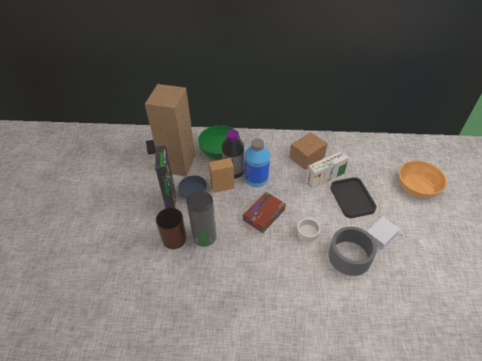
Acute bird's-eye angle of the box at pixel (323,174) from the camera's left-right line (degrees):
30
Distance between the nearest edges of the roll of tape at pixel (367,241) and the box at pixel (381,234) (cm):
1.9
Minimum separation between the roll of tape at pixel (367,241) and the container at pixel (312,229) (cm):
3.2
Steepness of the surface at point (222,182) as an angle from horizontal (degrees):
90
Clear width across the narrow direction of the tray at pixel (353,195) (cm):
7.0
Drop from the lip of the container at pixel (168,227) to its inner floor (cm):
7.5
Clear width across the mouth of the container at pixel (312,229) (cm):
4.4
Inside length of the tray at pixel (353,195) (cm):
9.9
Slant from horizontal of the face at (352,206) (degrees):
1
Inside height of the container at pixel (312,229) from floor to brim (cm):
1.8
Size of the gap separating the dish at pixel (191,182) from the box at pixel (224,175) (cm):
1.1
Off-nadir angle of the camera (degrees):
42
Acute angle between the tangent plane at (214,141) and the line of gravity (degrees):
89
